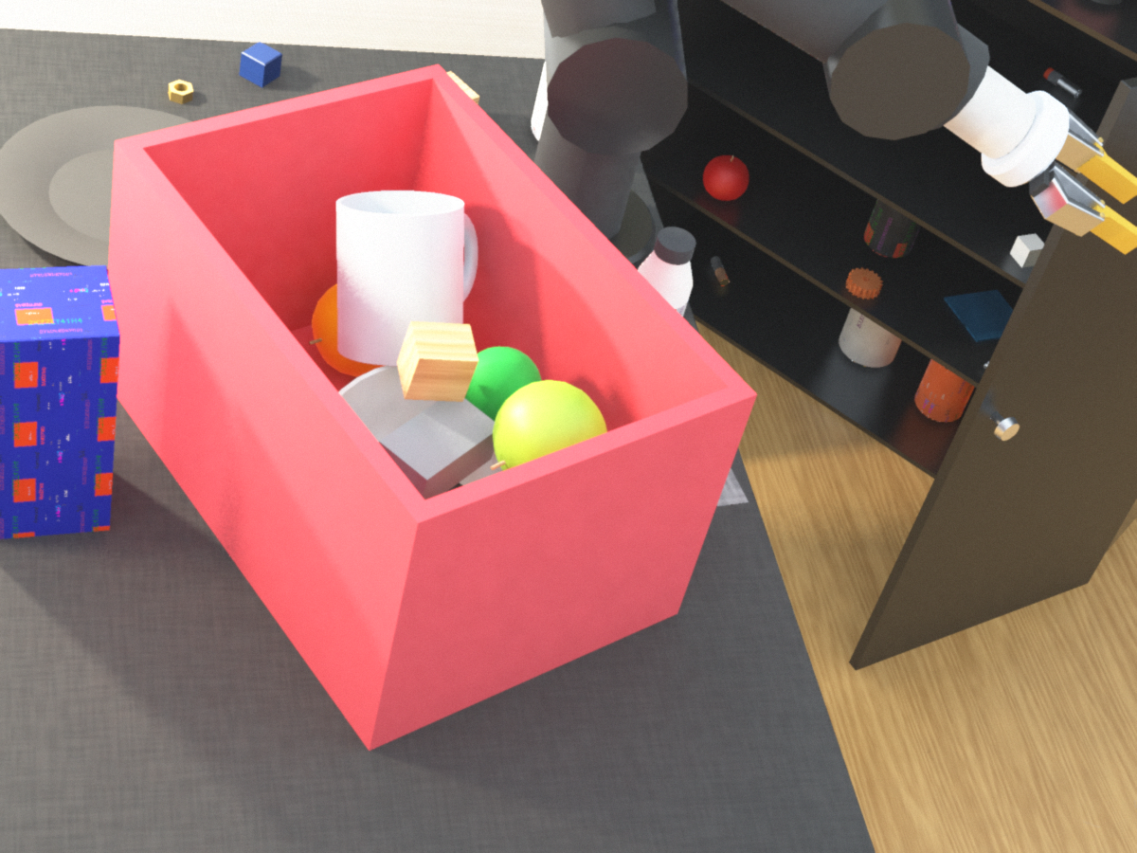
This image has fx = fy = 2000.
Operator: the depth at the mug at (399, 268)? Measure in m. Tell me briefly.
Robot: It's 1.4 meters away.
Operator: What is the true 3D distance from the mug at (399, 268) to the nut at (180, 92)? Measure in m. Tell me briefly.
Robot: 0.5 meters
Operator: Checking: how far is point (660, 291) from my camera right now? Measure in m. Tell me briefly.
Robot: Roughly 1.5 meters from the viewpoint.
Operator: Please report the distance between the lens and the block at (442, 445). Measure in m. Tell me briefly.
Robot: Around 1.3 meters.
